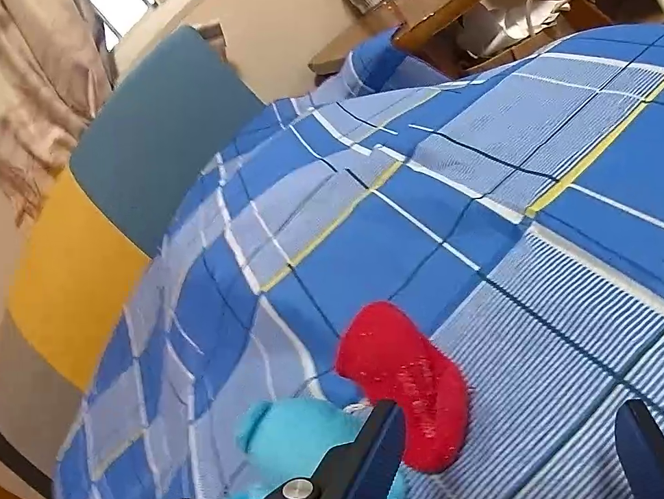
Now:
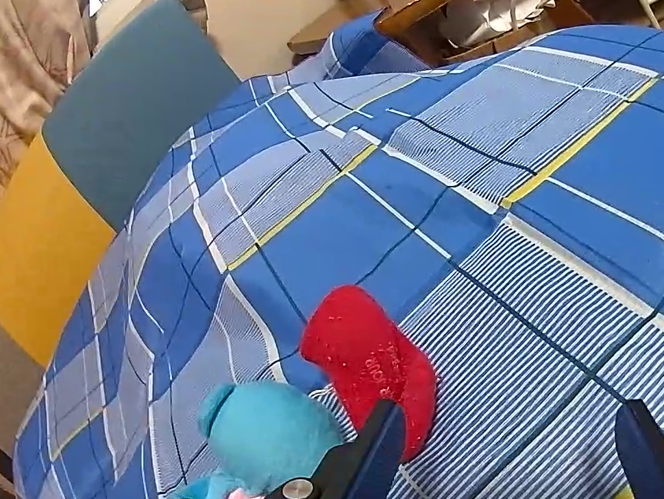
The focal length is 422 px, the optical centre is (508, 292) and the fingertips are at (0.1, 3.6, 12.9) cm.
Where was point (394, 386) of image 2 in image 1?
[426, 398]
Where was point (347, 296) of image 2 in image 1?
[379, 311]
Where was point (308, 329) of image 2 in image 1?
[342, 346]
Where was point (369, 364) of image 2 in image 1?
[401, 378]
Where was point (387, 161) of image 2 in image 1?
[412, 176]
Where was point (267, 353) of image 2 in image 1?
[304, 370]
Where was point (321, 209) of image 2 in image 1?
[350, 228]
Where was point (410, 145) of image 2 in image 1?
[434, 159]
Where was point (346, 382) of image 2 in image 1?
[380, 396]
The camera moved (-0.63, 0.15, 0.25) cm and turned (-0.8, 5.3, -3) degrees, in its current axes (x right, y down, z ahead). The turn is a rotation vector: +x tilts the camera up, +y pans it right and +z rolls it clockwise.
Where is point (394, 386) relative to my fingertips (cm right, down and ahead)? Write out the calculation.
Match in image 1: (426, 398)
Lens distortion: too large to triangulate
Estimated depth: about 19.1 cm
Right of the camera: about -5.4 cm
Down from the camera: about 4.4 cm
Offset = (right, down, depth) - fingertips = (-5.4, 4.4, 19.1) - (0.1, 3.6, 12.9) = (-5.5, 0.8, 6.2) cm
Between the fingers? no
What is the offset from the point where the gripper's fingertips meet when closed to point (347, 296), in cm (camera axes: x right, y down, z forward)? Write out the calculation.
Match in image 1: (379, 311)
Lens distortion: too large to triangulate
Estimated depth: about 20.9 cm
Right of the camera: about -8.4 cm
Down from the camera: about 0.2 cm
Offset = (right, down, depth) - fingertips = (-8.4, 0.2, 20.9) - (0.1, 3.6, 12.9) = (-8.5, -3.4, 8.0) cm
Between the fingers? no
